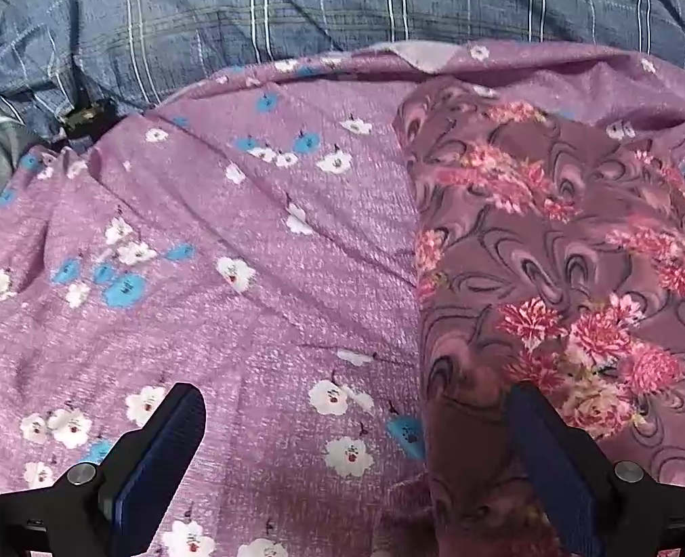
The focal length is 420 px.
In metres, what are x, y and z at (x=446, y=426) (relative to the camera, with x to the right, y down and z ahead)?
(0.036, 0.052, 0.138)

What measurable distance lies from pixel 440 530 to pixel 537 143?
0.190 metres

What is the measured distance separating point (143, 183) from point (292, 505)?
9.67 inches

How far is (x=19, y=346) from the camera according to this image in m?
0.195

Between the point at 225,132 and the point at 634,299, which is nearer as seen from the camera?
the point at 634,299

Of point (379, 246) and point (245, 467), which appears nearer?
point (245, 467)

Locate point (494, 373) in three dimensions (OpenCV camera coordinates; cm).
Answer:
(5.4, 3.4, 14.0)

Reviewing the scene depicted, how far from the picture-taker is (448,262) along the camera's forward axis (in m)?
0.168

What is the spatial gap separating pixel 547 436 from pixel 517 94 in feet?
1.061

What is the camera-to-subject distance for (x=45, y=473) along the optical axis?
15.7cm

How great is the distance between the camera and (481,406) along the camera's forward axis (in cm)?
13.6

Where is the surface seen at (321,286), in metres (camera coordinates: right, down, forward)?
(-0.011, 0.004, 0.212)

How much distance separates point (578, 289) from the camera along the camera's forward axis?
5.82 inches

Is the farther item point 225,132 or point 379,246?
point 225,132

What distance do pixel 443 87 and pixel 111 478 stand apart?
23.7cm

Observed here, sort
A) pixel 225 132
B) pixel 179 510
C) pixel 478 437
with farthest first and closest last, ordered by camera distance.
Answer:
pixel 225 132
pixel 179 510
pixel 478 437

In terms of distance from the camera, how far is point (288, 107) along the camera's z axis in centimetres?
33.1

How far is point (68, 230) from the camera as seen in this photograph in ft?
0.871

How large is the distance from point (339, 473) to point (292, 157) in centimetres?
22.0

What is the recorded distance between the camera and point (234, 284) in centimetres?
19.8

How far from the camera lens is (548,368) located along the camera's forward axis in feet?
0.454

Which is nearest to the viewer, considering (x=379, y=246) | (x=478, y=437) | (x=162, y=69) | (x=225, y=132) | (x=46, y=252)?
(x=478, y=437)

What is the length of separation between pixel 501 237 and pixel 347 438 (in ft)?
0.349
